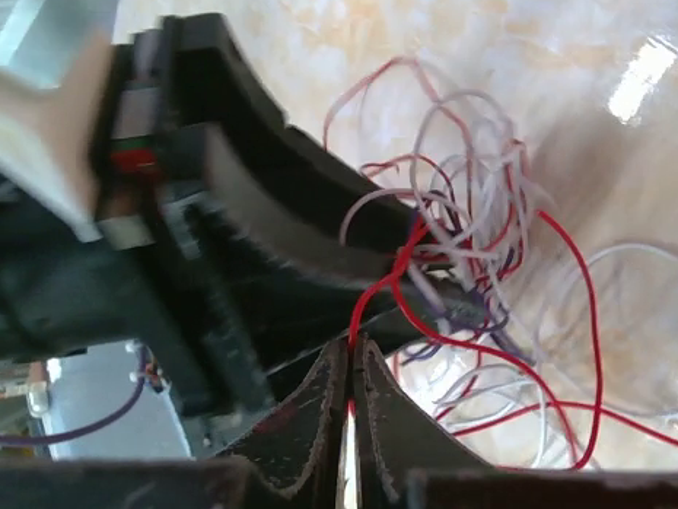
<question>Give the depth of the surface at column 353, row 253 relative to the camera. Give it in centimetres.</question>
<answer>Looks like 16 cm.</answer>
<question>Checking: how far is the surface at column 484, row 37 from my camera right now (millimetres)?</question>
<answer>222 mm.</answer>
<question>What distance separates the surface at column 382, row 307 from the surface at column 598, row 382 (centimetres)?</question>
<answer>My estimate is 8 cm.</answer>
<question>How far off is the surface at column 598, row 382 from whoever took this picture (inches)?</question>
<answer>I'd say 7 in.</answer>
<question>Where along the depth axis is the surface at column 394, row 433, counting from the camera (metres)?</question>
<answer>About 0.09 m from the camera.</answer>
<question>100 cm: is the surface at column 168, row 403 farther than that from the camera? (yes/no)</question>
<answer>no</answer>
